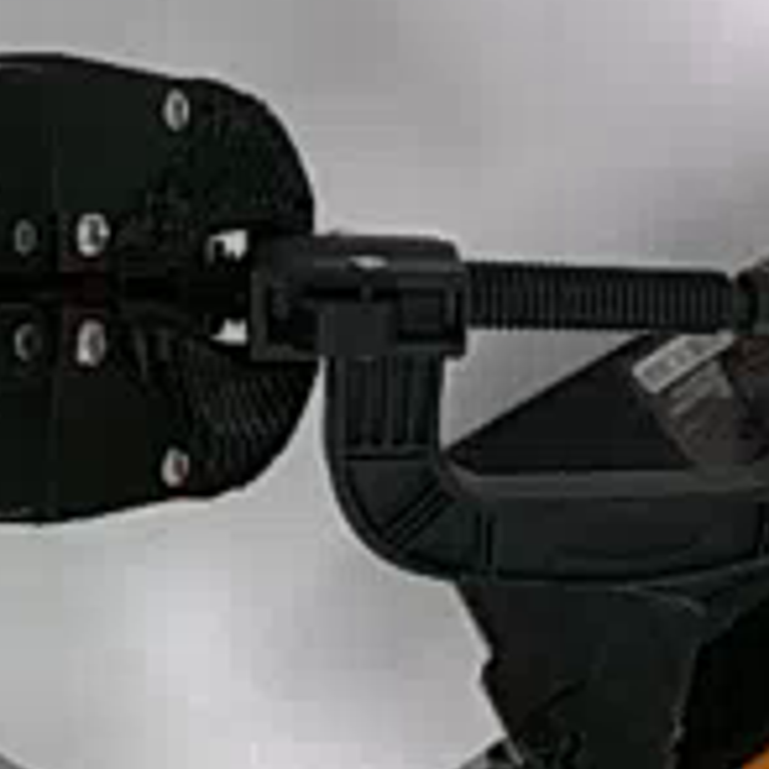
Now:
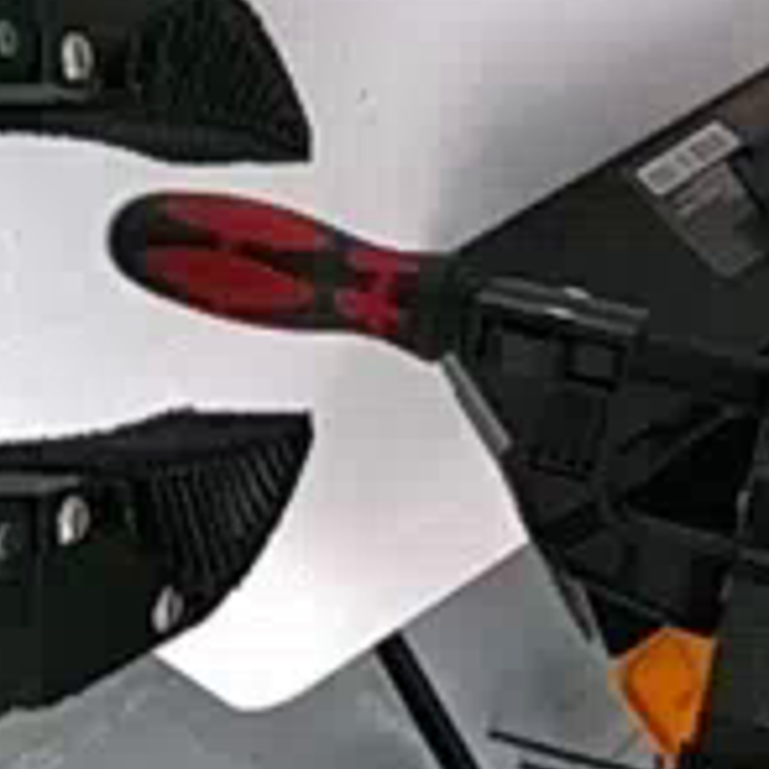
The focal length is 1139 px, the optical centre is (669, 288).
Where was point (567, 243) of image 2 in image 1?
[560, 441]
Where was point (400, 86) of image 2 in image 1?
hidden
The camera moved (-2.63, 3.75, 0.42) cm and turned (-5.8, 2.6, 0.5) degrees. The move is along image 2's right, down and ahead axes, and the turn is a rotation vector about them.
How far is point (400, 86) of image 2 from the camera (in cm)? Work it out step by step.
In image 1: hidden, so can't triangulate
Depth ≈ 42.4 cm
